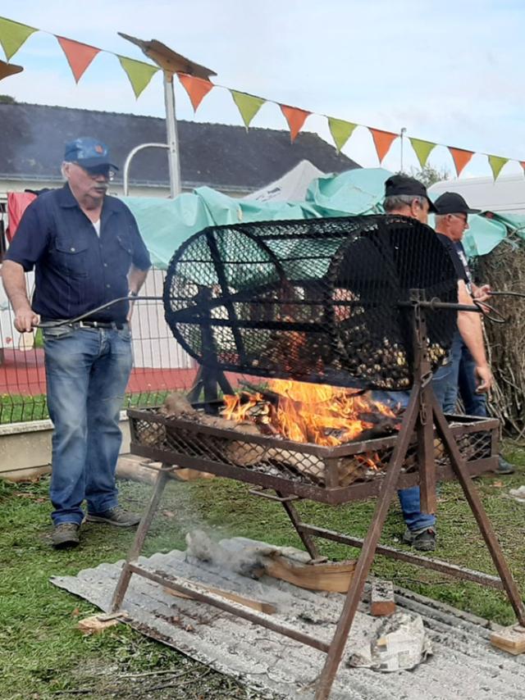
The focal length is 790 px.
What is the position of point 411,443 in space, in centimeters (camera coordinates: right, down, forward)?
(57, 36, 303)

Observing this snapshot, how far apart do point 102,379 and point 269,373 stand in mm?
1874

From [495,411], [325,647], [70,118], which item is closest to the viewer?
[325,647]

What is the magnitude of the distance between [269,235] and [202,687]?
6.06 feet

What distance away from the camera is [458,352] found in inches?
239

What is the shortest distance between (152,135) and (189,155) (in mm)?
1590

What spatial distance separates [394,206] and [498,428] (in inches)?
62.1

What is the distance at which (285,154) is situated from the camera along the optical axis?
34.0m

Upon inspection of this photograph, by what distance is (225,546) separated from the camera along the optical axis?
175 inches

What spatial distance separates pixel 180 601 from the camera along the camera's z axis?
382 centimetres

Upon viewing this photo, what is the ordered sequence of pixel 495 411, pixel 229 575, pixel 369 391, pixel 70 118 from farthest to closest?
pixel 70 118 → pixel 495 411 → pixel 229 575 → pixel 369 391

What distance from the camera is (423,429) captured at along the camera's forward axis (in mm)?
2965

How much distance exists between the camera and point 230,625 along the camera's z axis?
3.53 meters

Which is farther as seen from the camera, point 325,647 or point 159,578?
point 159,578

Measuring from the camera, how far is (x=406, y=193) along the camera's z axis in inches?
170

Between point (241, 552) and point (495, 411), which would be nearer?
point (241, 552)

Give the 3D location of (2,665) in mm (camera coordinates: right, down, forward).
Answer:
(-1055, 1282, 3201)

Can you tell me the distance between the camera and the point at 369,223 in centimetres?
290

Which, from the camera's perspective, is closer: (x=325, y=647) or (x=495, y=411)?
(x=325, y=647)

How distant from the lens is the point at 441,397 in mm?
5520

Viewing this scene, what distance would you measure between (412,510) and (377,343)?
203 centimetres

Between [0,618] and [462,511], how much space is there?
3131 mm

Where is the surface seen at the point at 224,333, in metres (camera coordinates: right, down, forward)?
(-0.18, -0.08, 3.72)
